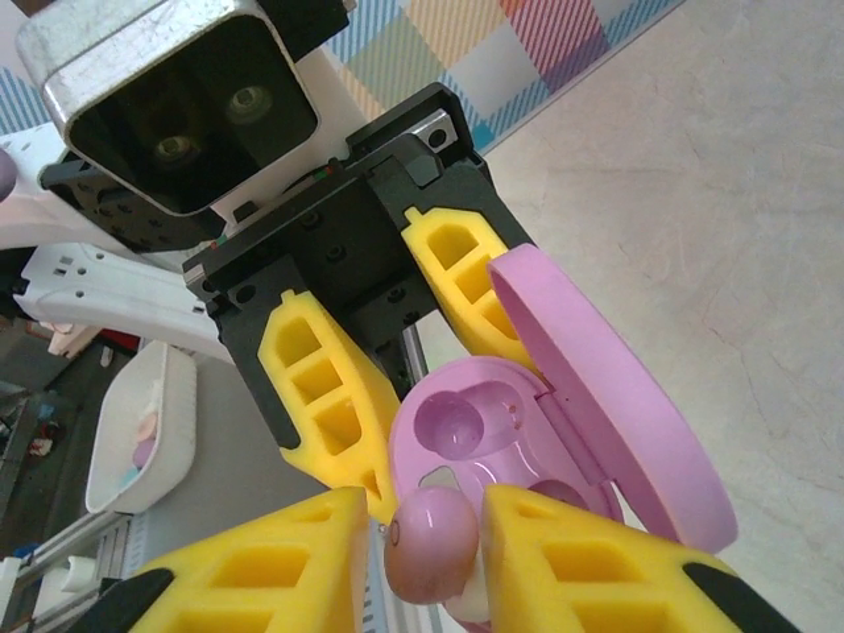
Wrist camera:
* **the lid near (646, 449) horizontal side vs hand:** Right
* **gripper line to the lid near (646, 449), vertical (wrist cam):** 2.7 cm up
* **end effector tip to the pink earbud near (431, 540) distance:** 1.1 cm
